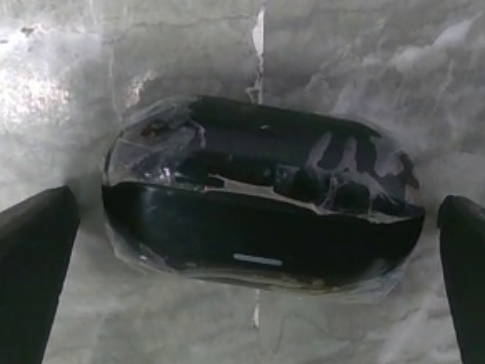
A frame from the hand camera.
The real-world width of the charging case near (252, 242) is close to 36 mm.
The span of the charging case near (252, 242) along its longest direction is 65 mm.
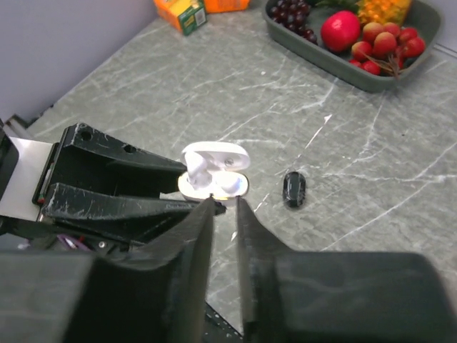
The real-world width of the glossy black earbud near (293, 189) is close to 40 mm.
The span of the glossy black earbud near (293, 189) along its longest direction is 67 mm.
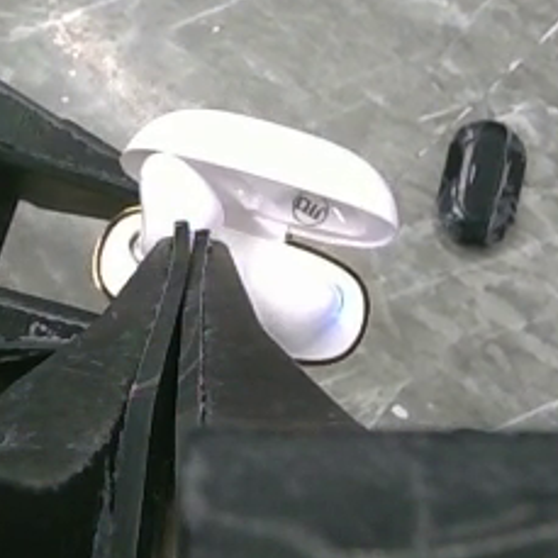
The real-world width of the black earbud near (483, 183) is close to 39 mm.
The span of the black earbud near (483, 183) along its longest direction is 68 mm.
